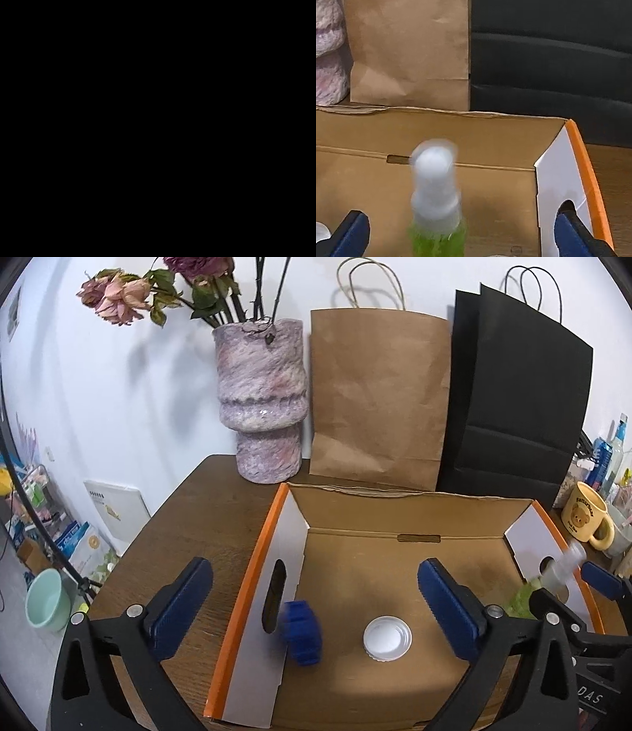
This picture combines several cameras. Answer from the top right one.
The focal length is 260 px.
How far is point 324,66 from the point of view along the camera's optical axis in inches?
14.12

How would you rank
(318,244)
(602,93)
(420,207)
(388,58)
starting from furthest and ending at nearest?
(388,58) → (602,93) → (420,207) → (318,244)

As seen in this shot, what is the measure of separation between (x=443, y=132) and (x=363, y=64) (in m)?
0.220

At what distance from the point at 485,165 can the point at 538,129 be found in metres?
0.071

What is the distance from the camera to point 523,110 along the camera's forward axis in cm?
31.8

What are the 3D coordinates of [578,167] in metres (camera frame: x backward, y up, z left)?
(-0.191, -0.030, -0.082)

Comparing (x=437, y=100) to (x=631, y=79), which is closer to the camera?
(x=631, y=79)

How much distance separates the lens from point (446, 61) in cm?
33.9

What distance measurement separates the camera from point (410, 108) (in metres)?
0.250

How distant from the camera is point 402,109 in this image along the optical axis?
0.252 meters

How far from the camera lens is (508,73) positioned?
296 mm

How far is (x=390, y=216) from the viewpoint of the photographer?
22.3cm

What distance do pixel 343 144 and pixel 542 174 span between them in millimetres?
231

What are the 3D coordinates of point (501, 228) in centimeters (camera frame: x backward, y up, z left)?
(-21.7, -8.8, -2.5)

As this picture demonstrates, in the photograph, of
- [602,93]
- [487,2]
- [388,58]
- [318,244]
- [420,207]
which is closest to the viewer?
[318,244]

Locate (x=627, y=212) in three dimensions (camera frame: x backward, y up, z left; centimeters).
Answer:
(-22.7, -8.5, -16.1)

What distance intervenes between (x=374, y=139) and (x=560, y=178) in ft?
0.660

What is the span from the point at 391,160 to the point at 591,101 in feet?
0.809

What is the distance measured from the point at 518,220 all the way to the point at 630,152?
0.653 ft

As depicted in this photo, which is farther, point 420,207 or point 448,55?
point 448,55

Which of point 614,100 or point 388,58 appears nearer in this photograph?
point 614,100

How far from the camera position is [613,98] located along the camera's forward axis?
0.940 ft

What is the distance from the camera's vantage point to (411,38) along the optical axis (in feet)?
1.082
